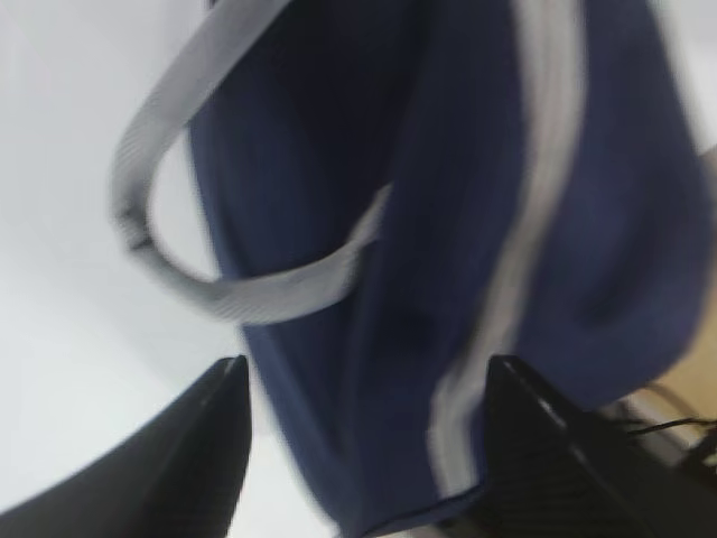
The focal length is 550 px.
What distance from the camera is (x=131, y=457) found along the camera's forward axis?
0.08 m

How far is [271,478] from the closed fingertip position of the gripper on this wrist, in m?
0.27

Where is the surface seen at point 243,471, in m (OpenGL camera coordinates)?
(-0.023, -0.044, -0.110)

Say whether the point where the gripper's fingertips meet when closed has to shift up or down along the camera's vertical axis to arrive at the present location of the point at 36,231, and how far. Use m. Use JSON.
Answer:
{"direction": "up", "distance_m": 0.043}

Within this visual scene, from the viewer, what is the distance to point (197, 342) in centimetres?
34.9

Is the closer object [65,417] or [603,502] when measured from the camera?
[603,502]

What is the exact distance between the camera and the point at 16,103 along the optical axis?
1.100ft

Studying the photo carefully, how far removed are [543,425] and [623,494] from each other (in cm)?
2.1

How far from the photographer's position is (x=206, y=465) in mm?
91

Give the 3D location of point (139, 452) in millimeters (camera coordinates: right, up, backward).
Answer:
(-32, -29, -81)

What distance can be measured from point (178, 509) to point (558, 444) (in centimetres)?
5.6

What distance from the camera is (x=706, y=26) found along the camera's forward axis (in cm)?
39.7

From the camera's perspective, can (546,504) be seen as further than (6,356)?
No

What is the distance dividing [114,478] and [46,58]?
1.118 feet

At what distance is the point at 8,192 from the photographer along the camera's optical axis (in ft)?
1.09

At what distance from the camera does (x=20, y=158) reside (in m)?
0.34

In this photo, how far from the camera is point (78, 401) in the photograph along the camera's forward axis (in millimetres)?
336

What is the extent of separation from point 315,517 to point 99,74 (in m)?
0.31

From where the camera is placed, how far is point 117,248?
1.123 feet

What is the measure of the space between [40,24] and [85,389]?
0.22 m

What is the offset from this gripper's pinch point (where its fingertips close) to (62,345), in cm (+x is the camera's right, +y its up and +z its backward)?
(-18.1, -2.6, -21.5)

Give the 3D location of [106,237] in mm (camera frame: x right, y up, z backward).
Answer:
(-155, 8, -342)

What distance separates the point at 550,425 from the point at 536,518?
1.8 centimetres

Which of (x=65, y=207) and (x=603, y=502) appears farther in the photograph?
(x=65, y=207)

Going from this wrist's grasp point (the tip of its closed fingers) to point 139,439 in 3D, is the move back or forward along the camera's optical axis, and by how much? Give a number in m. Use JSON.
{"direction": "back", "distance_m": 0.036}
